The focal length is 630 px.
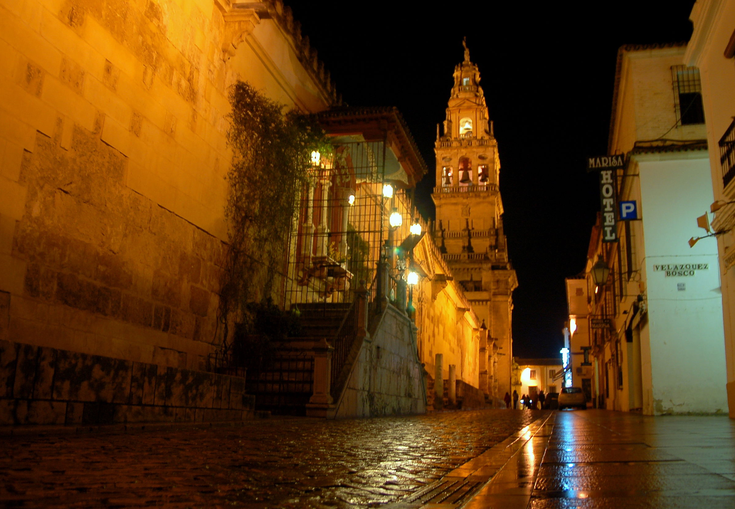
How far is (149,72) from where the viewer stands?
10056 mm

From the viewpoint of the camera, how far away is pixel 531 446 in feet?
16.3

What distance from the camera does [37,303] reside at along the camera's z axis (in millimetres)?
7861

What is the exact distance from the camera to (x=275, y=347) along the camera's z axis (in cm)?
1295

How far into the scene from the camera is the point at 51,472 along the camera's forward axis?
2938 mm

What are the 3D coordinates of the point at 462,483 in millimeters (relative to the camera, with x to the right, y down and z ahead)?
(401, 965, 2609)

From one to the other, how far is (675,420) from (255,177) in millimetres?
9581

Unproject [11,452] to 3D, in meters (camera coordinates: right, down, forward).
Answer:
(-2.12, 1.18, 3.81)

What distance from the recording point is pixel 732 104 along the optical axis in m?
11.5

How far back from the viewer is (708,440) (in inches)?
197

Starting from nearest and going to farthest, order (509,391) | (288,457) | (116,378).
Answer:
1. (288,457)
2. (116,378)
3. (509,391)

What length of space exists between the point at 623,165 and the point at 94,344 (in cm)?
1569

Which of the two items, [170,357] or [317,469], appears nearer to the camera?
[317,469]

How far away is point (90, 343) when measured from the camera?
28.5ft

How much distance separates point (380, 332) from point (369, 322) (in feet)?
1.36

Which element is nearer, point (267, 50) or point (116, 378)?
point (116, 378)

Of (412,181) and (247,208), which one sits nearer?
(247,208)

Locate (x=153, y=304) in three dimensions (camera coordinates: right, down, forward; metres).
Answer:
(-3.40, 0.79, 10.10)

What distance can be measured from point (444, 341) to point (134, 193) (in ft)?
80.0

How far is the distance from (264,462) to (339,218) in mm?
15490

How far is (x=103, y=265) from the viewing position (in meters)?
8.98

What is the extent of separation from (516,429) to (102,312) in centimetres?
601

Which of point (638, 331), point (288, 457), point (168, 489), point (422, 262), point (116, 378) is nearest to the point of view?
point (168, 489)
